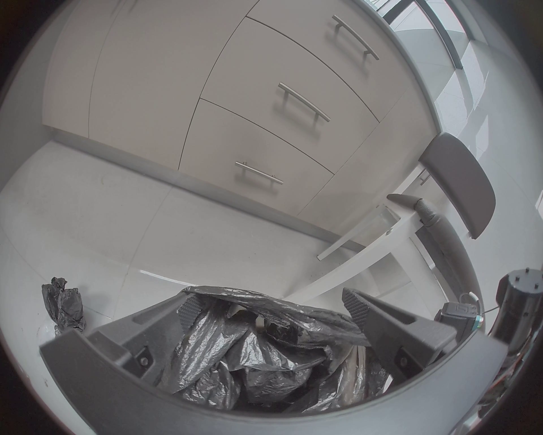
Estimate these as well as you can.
Question: What distance is pixel (342, 92) from the camera at? Report lengths in inches.
Answer: 10.9

Question: How much is the distance from pixel (190, 101) to pixel (361, 268)? Report lengths in inches.
Answer: 20.3

Question: How far off is pixel (190, 101) from whoever took this picture? Report lengths in inches.
Answer: 10.4

Question: Estimate, in the real 3D scene, the distance from pixel (270, 251) to pixel (344, 203). Report lengths in inches.
Answer: 14.0

Question: Range to pixel (361, 268)? Report lengths in inches.
Answer: 8.9

Question: What's the spatial distance between pixel (342, 92) and pixel (311, 157)? Report lengths in inches.
Answer: 7.9

